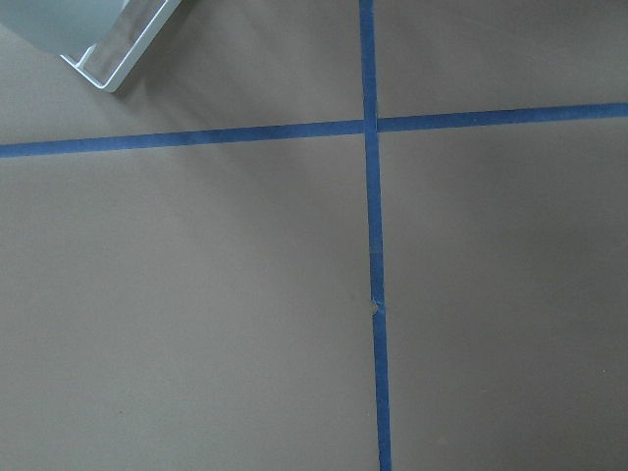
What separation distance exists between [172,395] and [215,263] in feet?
0.379

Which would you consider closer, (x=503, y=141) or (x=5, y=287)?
(x=503, y=141)

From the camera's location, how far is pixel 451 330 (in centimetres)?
34.3

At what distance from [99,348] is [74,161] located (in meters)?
0.150

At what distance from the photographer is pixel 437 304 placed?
342 mm

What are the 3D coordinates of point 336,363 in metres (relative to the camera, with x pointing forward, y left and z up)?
(0.353, -0.017, -0.097)

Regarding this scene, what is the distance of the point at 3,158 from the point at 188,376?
0.737 ft

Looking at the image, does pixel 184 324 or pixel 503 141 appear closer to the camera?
pixel 503 141

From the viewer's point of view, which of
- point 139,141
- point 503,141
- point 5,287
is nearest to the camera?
point 503,141

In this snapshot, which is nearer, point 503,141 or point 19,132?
point 503,141

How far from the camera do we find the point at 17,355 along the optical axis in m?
0.375

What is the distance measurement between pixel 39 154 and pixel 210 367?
21.2 centimetres

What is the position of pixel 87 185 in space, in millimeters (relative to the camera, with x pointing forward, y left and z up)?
(353, 175, 40)

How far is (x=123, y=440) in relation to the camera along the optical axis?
1.234 feet

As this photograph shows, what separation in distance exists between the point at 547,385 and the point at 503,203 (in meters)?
0.141

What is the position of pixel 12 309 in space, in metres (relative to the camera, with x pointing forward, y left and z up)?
(0.370, 0.246, -0.058)

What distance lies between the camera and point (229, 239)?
34.9cm

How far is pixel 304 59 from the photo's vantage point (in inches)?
12.92

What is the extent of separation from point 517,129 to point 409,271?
12.6 centimetres

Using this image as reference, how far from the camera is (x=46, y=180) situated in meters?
0.355

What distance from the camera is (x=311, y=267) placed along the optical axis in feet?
1.135

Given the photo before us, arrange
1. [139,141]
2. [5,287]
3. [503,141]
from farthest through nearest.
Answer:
[5,287], [139,141], [503,141]

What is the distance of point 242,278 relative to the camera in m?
0.351
